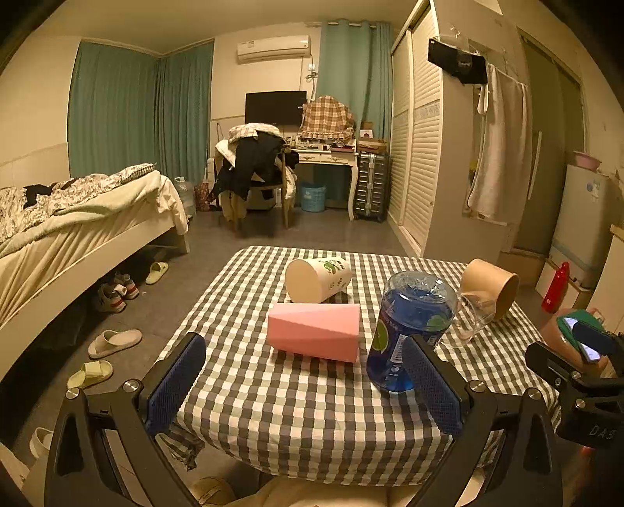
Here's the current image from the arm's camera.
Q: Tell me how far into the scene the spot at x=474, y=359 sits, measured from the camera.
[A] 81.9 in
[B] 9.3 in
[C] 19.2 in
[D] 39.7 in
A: B
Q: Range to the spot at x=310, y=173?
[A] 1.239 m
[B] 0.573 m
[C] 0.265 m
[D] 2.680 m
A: D
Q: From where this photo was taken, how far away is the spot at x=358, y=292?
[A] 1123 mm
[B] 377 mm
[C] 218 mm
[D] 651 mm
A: B
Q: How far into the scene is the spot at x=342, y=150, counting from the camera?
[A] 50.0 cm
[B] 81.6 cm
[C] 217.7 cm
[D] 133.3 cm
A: C
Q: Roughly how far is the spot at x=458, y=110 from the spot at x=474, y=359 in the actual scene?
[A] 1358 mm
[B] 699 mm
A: A
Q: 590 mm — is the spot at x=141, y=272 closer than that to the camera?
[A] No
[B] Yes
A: A
